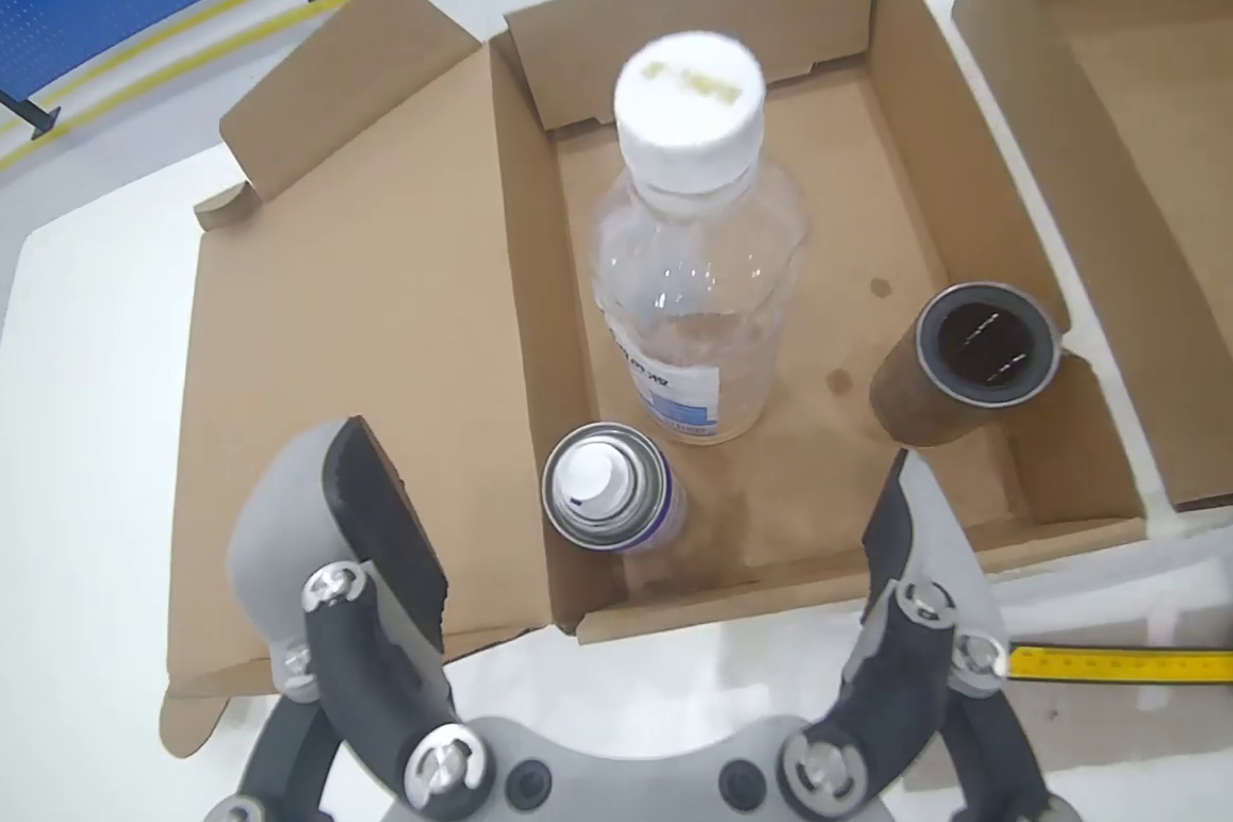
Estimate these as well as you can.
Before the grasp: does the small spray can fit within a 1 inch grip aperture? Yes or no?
No
